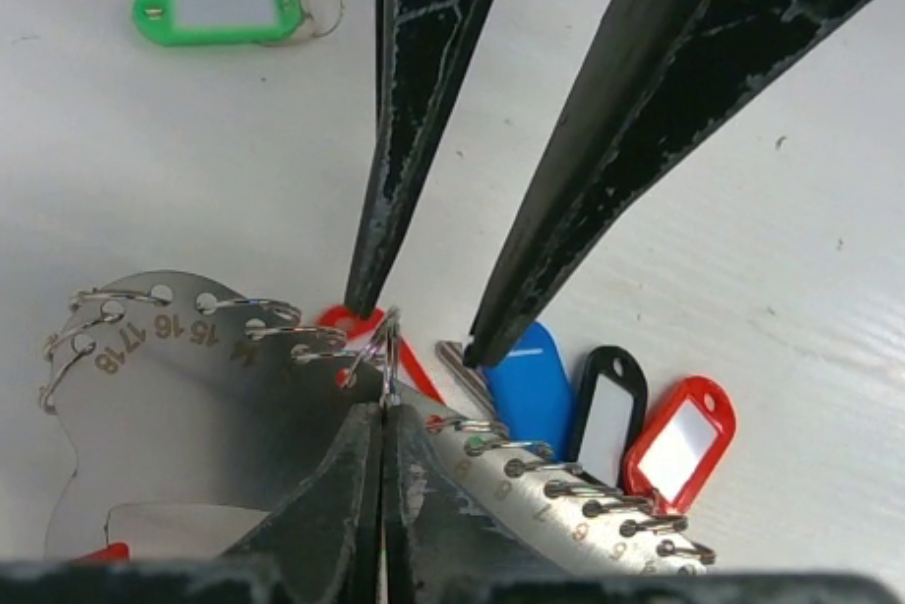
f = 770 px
(1) Trimming the picture from its left side, which would disappear sooner: the blue tag at pixel <530, 386> or the green tag at pixel <197, 8>?
Solution: the green tag
(2) If a robot asked for the item further right, in the camera's view, chose wrongly, which did it take, the blue tag at pixel <530, 386> or the green tag at pixel <197, 8>?
Solution: the green tag
(3) If you read the image row by row starting at the top edge, which of the blue tag at pixel <530, 386> or the green tag at pixel <197, 8> comes up first?
Solution: the green tag
